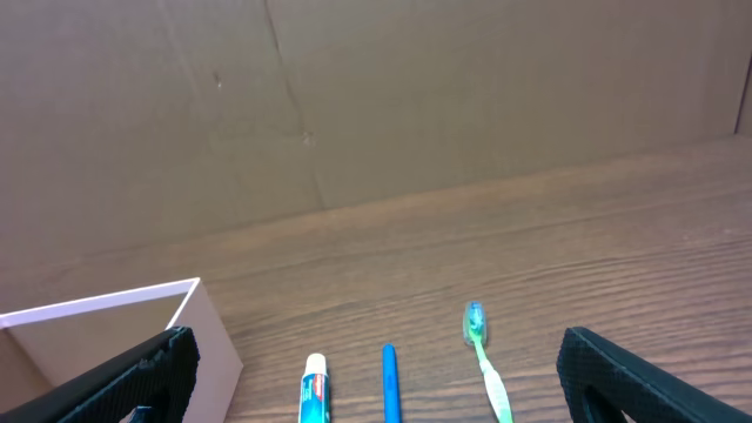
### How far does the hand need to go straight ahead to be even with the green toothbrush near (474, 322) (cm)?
18.5 cm

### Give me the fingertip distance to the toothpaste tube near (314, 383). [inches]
9.1 in

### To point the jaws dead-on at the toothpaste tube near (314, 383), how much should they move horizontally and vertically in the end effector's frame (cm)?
left 4.6 cm, down 17.5 cm

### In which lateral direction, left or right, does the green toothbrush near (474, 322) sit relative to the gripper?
right

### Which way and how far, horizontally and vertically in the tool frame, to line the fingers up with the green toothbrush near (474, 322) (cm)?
right 8.5 cm, down 15.1 cm

